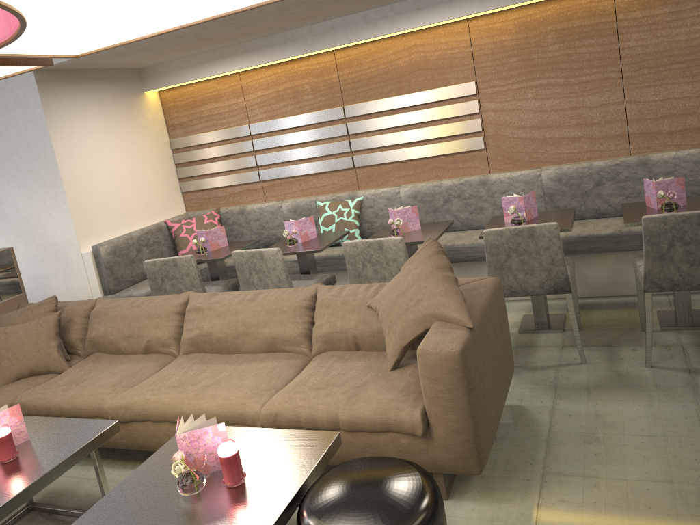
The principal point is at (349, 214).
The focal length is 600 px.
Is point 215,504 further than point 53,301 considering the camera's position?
No

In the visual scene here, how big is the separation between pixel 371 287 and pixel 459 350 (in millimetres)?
844

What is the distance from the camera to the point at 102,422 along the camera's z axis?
251 cm

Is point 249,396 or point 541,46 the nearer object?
point 249,396

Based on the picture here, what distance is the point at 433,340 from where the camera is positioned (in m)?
2.18

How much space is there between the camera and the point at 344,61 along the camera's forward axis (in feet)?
15.7

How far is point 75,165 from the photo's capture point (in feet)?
15.1

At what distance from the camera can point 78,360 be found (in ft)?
11.3

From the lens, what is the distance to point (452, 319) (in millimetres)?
2286

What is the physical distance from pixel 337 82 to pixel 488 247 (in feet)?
7.42

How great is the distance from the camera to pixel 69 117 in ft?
15.0

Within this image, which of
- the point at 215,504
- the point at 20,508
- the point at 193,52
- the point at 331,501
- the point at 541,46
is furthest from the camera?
the point at 193,52

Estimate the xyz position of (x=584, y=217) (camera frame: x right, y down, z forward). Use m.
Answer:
(1.63, 0.01, 4.19)

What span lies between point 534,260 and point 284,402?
1468mm

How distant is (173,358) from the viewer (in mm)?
3206

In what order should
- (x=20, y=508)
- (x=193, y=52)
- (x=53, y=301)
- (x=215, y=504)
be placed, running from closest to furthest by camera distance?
(x=215, y=504) → (x=20, y=508) → (x=53, y=301) → (x=193, y=52)

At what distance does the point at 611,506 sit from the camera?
6.82ft

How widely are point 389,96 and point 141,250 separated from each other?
2.34 m

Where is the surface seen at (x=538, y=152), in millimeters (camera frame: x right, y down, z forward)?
(1365, -455, 4379)

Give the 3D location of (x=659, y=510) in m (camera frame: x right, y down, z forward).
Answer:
(1.03, 0.99, 2.02)

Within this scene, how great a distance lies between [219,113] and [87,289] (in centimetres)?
184

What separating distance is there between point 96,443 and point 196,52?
3.43 meters
